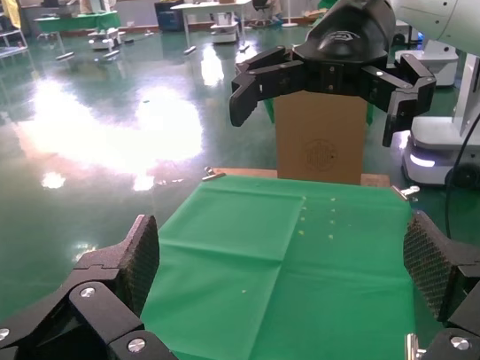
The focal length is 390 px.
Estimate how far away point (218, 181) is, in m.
1.110
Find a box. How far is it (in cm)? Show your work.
Location: (321, 119)
Edge pixels: (276, 133), (364, 141)
Span in the image = sqrt((364 - 276)**2 + (141 - 133)**2) = 88 px
Real span ~ 38.9 cm
Distance from the camera = focal length * real span / span in the image = 390 * 38.9 / 88 = 172.4 cm
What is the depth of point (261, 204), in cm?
101.5
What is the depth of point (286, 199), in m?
1.033
